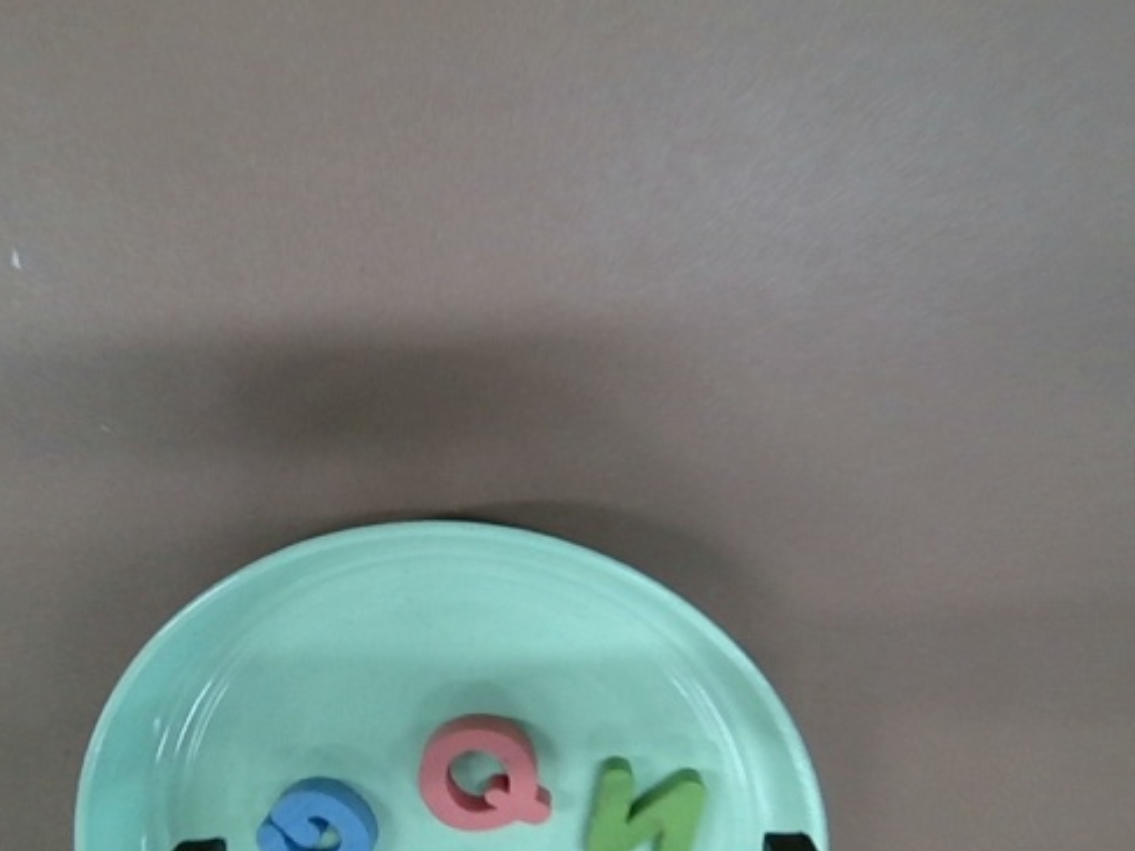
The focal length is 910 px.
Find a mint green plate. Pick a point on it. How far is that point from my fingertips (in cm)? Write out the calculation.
Where the fingertips would meet: pixel (496, 849), depth: about 16.4 cm
Mint green plate: pixel (334, 651), depth: about 24.4 cm
Ahead = object depth - fingertip depth = 24.4 - 16.4 = 8.0 cm
Right of the fingertips: about -4.9 cm
Down from the fingertips: about -2.5 cm
Distance = sqrt(ahead^2 + right^2 + down^2) = sqrt(8.0^2 + (-4.9)^2 + (-2.5)^2) = 9.7 cm
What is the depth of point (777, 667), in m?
0.244
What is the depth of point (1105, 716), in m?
0.244
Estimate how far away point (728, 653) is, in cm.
21.5
